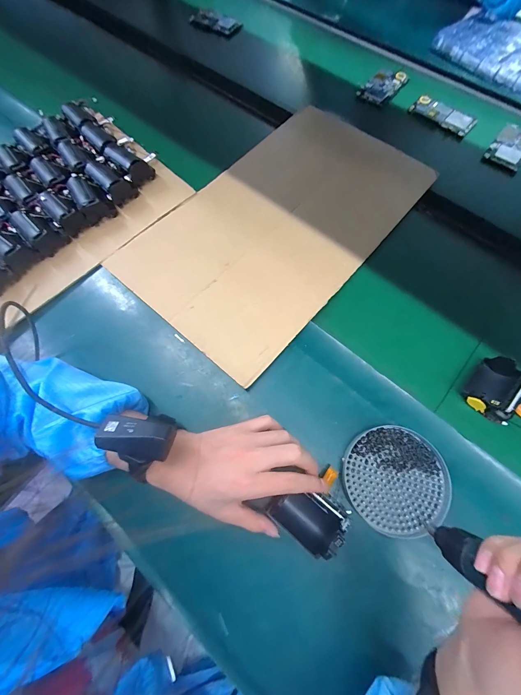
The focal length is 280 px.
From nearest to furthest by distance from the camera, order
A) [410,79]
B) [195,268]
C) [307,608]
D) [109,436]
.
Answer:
1. [109,436]
2. [307,608]
3. [195,268]
4. [410,79]

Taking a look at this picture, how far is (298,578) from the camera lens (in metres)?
0.308

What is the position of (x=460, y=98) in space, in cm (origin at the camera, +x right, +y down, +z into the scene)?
(40.1, -50.0, 55.8)

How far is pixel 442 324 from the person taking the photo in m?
0.409

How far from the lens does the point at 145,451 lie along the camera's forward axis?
26.8 centimetres

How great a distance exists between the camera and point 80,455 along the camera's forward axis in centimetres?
29.9

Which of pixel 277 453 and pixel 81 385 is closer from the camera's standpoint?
pixel 277 453

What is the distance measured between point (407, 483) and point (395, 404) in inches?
3.52

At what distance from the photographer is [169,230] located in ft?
1.556

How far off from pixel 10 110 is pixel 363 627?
43.19 inches

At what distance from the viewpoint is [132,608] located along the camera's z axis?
0.372 metres

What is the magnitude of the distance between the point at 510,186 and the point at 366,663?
0.757m

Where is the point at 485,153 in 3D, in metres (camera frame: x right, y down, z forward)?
(0.418, -0.360, 0.517)

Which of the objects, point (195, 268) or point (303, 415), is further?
point (195, 268)

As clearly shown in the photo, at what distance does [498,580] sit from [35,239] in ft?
2.112

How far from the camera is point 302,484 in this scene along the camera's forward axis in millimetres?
279

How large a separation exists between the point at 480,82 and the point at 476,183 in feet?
0.744

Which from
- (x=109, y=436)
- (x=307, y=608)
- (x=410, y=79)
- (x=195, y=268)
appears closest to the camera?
(x=109, y=436)

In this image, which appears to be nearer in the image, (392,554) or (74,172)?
(392,554)

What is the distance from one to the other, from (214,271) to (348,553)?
406 millimetres

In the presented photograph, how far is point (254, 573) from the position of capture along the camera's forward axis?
313mm

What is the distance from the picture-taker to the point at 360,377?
368mm

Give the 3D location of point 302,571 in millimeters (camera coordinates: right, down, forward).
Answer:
(47, 250, 310)
